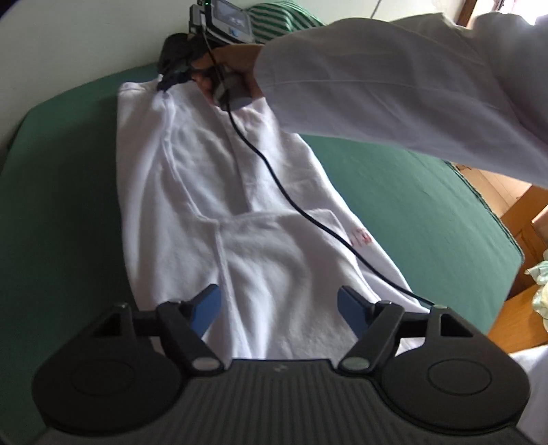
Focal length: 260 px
Prompt: please estimate depth for the surface at column 151, row 297
Response: approx. 18.6 centimetres

Prompt: How far off is the surface at column 180, row 68 from the surface at column 101, row 98?
Response: approx. 22.3 centimetres

Prompt: In this picture, how far from the camera is the surface at column 263, row 281?
Response: approx. 20.5 centimetres

Prompt: Looking at this photo, what's the depth of the surface at column 101, row 98?
Response: approx. 35.0 centimetres

Prompt: Pick the nearer of the surface at column 180, row 68 and the surface at column 455, row 217.
Response: the surface at column 180, row 68

Prompt: Estimate depth: the surface at column 277, row 174.
Response: approx. 28.7 centimetres

